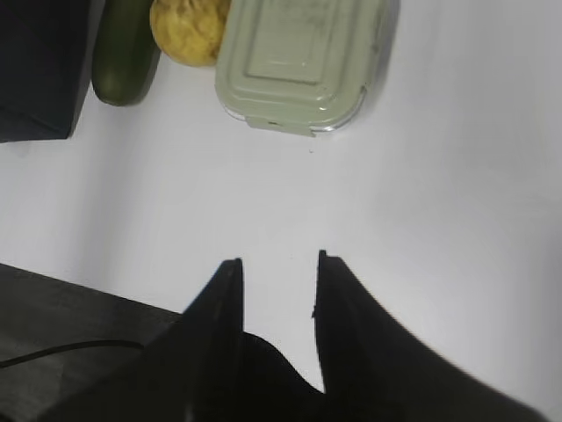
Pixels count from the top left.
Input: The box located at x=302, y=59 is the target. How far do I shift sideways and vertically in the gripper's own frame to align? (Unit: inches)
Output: Right: 0.7 in, then up: 1.5 in
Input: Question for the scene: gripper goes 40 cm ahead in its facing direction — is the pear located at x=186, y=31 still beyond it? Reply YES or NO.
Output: NO
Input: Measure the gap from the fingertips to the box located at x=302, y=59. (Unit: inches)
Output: Approximately 7.3 in
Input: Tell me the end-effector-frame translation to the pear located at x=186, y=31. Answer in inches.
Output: Left: 2.4 in, then up: 2.0 in, then forward: 8.9 in
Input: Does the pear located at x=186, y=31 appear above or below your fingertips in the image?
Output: Above
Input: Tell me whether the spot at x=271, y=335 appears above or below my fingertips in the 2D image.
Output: Below
